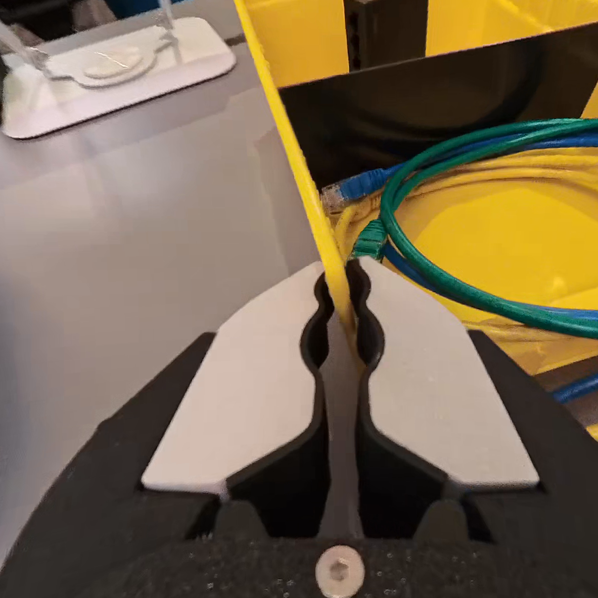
more remote of the black divider at 437,109 and point 398,531 - The black divider at 437,109
proximity winner point 83,274 vs point 445,330 - Point 445,330
point 320,159 distance from viewpoint - 23.4 cm
proximity winner point 315,380 vs point 375,110 - Point 315,380
